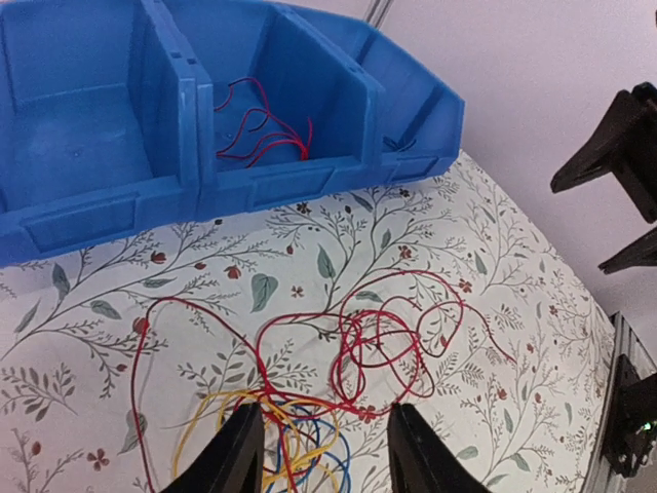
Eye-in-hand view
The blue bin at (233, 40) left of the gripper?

Yep

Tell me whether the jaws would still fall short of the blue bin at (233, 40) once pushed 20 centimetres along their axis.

Yep

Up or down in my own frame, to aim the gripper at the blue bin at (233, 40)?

Up

